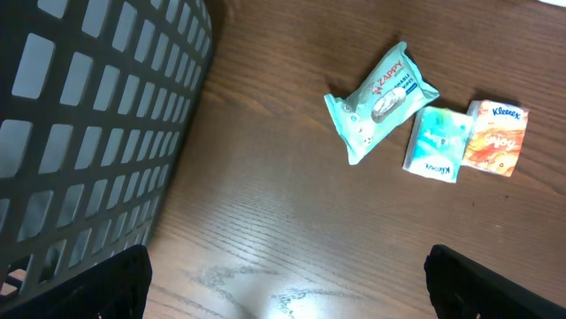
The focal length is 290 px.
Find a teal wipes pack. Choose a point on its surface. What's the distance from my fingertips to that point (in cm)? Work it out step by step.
Where the fingertips would meet: at (282, 262), depth ≈ 9.5 cm
Teal wipes pack: at (393, 93), depth ≈ 29.6 cm
Forward = object depth - fingertip depth = 29.6 - 9.5 = 20.1 cm
Right of the fingertips ≈ 11.3 cm
Down from the fingertips ≈ -10.3 cm
Straight-line distance = sqrt(forward^2 + right^2 + down^2) = sqrt(20.1^2 + 11.3^2 + (-10.3)^2) = 25.3 cm
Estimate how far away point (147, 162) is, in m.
0.25
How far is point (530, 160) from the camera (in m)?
0.32
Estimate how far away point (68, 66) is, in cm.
13.2
